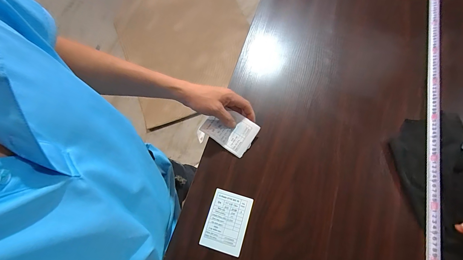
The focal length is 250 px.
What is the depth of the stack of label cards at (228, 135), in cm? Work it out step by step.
Edge pixels: (207, 116), (251, 145)
Actual size: about 11.0 cm
Size in pixels = sqrt((251 - 207)^2 + (145 - 116)^2) = 53 px
Distance from the camera = focal length * actual size / size in pixels = 250 * 11.0 / 53 = 51.9 cm
